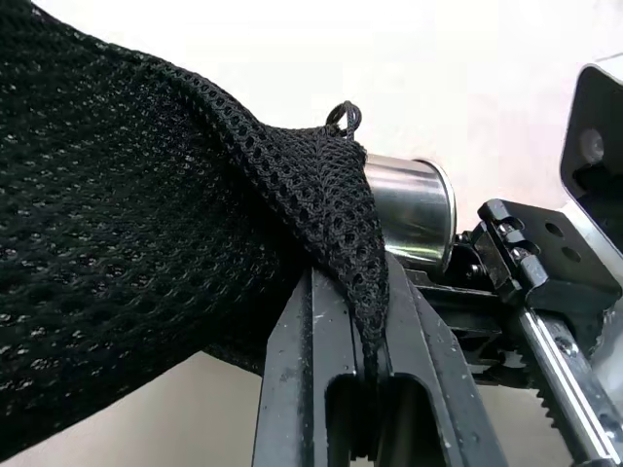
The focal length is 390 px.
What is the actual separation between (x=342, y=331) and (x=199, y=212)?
0.044 m

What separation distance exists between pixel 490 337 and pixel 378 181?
5.0 centimetres

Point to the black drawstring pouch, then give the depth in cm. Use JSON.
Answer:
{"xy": [126, 223], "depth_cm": 7.7}

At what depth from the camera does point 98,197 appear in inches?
3.16

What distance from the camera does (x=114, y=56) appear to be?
10.7 centimetres

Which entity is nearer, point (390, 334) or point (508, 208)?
point (390, 334)

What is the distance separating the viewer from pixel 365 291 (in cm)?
6.6

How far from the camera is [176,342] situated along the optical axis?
7.1cm

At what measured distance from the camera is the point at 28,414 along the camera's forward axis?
6.3cm

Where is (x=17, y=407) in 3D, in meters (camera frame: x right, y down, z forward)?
(-0.049, 0.029, 0.063)

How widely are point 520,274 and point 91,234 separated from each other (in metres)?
0.104

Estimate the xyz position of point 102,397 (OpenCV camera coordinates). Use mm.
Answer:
(-35, 28, 63)

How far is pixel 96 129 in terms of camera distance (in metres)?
0.094

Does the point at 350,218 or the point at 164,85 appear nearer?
the point at 350,218

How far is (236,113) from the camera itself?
9.6 cm

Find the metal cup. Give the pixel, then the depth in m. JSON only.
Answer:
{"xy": [409, 209], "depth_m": 0.107}

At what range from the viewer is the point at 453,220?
0.362ft

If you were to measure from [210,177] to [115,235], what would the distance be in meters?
0.028
